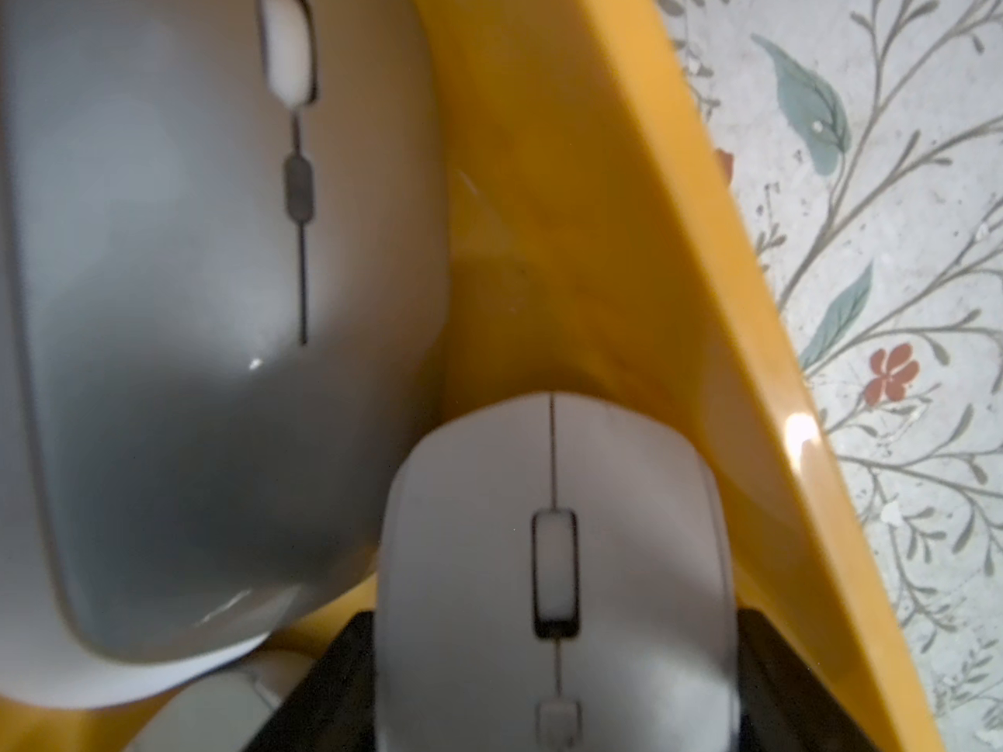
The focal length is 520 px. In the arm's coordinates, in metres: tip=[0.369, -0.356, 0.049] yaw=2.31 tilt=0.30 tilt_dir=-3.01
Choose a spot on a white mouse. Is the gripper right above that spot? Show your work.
White mouse: pixel (559, 608)
Spot straight below the gripper: (549, 638)
Error right in the picture: about -0.001 m
Error up in the picture: about 0.020 m
Picture right, in the arm's axes = (cos(yaw), sin(yaw)) = (cos(2.31), sin(2.31)) = (-0.674, 0.739)
Picture up, in the arm's axes = (-sin(yaw), cos(yaw)) = (-0.739, -0.674)
Move = error right * picture right + error up * picture up = -0.001 * (-0.674, 0.739) + 0.020 * (-0.739, -0.674) = (-0.014, -0.014) m
Goal = tip + move = (0.369, -0.356) + (-0.014, -0.014) = (0.355, -0.370) m
Length of the move = sqrt((-0.014)^2 + (-0.014)^2) = 0.01980 m
Lined up (within 0.02 m)? 0.01980 < 0.02, so yes
